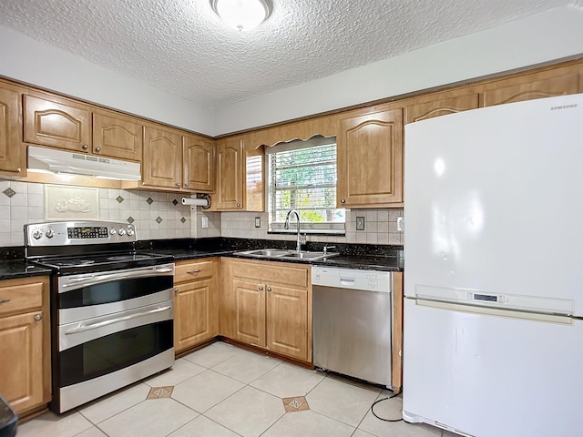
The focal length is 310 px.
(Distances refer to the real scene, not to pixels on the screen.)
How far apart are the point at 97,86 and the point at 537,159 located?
9.40 feet

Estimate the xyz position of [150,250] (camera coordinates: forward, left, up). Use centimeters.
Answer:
(300, 136, -31)

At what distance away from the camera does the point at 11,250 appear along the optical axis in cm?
221

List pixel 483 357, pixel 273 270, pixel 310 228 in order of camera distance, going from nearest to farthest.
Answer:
pixel 483 357 → pixel 273 270 → pixel 310 228

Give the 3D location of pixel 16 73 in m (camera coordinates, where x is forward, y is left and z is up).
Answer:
(1.96, 1.74, 0.92)

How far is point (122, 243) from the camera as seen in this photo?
2.72 m

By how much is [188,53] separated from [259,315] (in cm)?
211

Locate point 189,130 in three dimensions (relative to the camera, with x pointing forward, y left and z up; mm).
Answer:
(3080, 1009, 873)

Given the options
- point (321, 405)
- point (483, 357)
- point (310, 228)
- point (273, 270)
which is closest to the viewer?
point (483, 357)

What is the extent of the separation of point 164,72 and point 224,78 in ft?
1.54

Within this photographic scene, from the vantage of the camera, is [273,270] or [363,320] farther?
[273,270]

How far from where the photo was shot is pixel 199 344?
111 inches

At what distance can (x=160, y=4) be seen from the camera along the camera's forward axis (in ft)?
5.51

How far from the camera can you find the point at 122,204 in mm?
2850

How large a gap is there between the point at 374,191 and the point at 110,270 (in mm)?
1936

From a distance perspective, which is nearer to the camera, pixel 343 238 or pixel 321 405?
pixel 321 405

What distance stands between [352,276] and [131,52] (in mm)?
2202

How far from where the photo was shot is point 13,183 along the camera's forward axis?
2.25 meters

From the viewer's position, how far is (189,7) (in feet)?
5.60

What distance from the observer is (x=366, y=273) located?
211 centimetres

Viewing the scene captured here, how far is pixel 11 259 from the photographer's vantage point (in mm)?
2209

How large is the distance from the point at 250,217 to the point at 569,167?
2710mm

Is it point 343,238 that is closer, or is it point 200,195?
point 343,238
